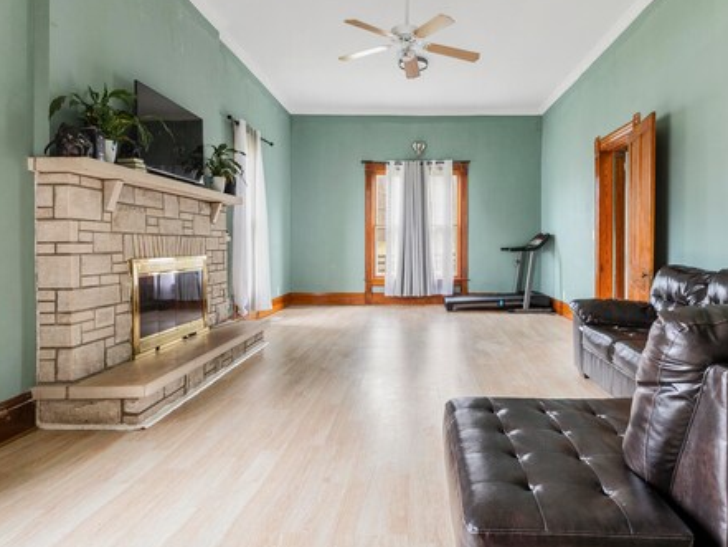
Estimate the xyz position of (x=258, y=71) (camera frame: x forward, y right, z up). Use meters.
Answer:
(5.95, -1.24, 2.43)

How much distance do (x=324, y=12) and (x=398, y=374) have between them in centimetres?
319

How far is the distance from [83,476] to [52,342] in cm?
87

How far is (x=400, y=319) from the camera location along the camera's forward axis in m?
6.36

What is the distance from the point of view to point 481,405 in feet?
5.63

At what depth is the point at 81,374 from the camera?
112 inches

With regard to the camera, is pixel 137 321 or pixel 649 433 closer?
pixel 649 433

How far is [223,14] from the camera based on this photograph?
447 centimetres

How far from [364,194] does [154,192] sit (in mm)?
4494

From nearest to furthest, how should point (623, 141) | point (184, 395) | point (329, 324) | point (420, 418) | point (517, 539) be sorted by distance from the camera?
point (517, 539) < point (420, 418) < point (184, 395) < point (623, 141) < point (329, 324)

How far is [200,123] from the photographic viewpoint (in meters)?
4.27

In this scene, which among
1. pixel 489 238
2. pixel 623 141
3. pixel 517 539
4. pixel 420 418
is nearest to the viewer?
pixel 517 539

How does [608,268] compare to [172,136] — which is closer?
[172,136]

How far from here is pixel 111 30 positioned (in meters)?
3.20

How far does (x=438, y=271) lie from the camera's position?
7.62 meters

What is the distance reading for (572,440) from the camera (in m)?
1.40

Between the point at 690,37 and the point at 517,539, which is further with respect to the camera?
the point at 690,37

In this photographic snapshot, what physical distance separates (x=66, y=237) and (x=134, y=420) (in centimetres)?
102

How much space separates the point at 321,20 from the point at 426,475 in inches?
159

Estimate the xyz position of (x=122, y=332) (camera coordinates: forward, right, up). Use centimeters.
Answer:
(319, -145, -35)

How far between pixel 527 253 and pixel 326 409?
5282 millimetres

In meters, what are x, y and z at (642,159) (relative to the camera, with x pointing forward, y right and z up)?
(3.66, 2.25, 0.92)

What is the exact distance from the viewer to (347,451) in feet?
7.70
